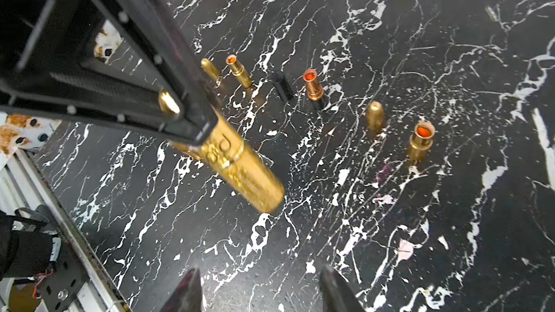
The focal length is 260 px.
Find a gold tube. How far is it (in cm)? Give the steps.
Position in the image: (238, 70)
Opposite edges: (229, 55), (249, 87)
Span in the image = √((249 - 229)² + (87 - 55)²) = 38 px
Physical span ≈ 5.8 cm
Depth = focal length · physical span / span in the image = 260 · 5.8 / 38 = 39.7 cm
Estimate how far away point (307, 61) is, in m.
0.396
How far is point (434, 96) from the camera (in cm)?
30.8
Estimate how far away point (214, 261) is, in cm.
33.0
